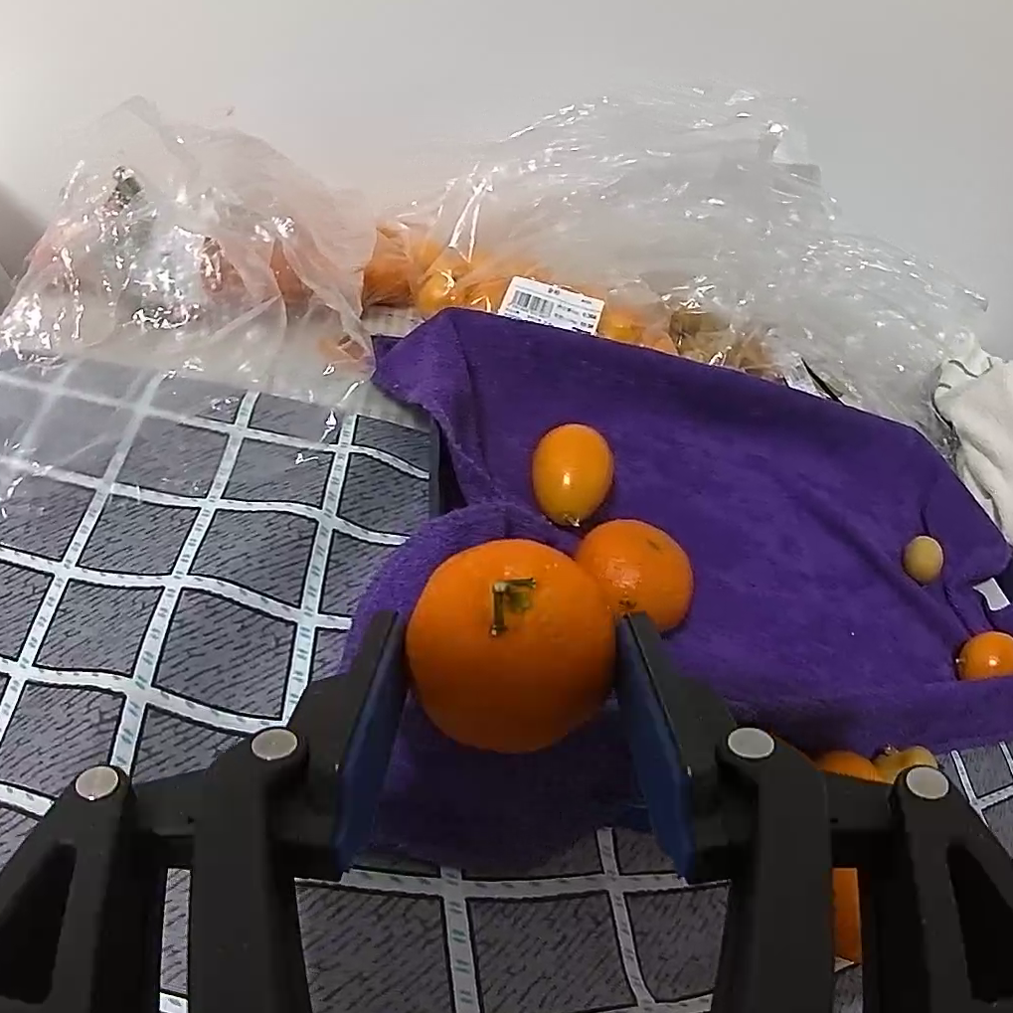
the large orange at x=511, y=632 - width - 4 cm
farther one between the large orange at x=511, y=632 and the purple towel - the purple towel
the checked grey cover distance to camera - 14 cm
